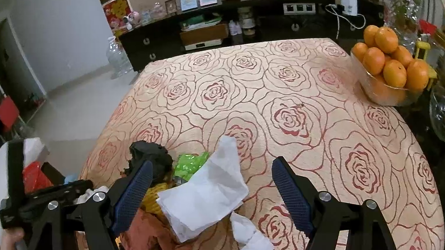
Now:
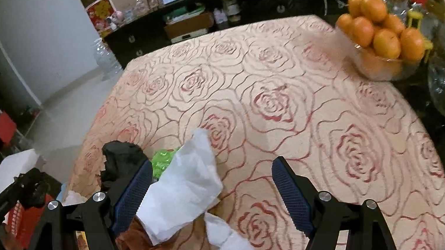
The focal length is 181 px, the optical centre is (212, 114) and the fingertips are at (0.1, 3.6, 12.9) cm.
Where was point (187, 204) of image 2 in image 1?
[218, 204]
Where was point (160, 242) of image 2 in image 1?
[187, 240]
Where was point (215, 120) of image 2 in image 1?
[238, 130]
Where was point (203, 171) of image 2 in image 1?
[233, 175]
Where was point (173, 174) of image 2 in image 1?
[206, 177]
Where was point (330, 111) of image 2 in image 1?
[341, 130]
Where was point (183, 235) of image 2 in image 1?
[205, 234]
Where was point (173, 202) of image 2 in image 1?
[205, 202]
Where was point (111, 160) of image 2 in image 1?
[139, 159]
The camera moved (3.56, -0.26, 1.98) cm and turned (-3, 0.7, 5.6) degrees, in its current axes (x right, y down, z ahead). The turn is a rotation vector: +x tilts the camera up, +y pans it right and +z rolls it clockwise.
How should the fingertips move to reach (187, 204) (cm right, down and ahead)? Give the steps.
Same point in image 1: (218, 204)
Lens distortion: too large to triangulate
Depth ≈ 15.8 cm
Right of the camera ≈ -2.4 cm
Down from the camera ≈ 8.6 cm
Offset = (right, down, depth) - fingertips = (-2.4, 8.6, 15.8) - (0.1, 3.6, 12.9) = (-2.5, 5.0, 2.9) cm
Between the fingers? no
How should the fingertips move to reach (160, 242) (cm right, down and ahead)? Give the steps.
Same point in image 1: (187, 240)
Lens distortion: too large to triangulate
Depth ≈ 14.1 cm
Right of the camera ≈ -5.1 cm
Down from the camera ≈ 12.7 cm
Offset = (right, down, depth) - fingertips = (-5.1, 12.7, 14.1) - (0.1, 3.6, 12.9) = (-5.2, 9.1, 1.2) cm
Between the fingers? no
